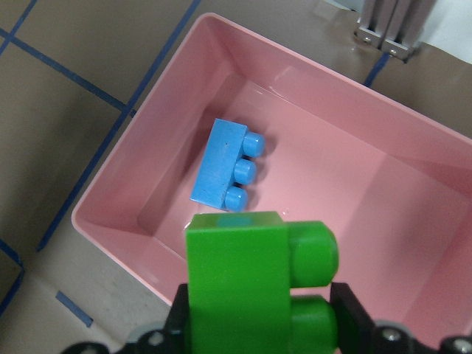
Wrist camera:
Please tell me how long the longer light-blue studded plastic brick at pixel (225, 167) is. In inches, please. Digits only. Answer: 3.7
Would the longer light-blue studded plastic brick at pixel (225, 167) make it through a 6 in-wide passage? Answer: Yes.
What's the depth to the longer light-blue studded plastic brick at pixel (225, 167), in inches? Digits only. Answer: 14.5
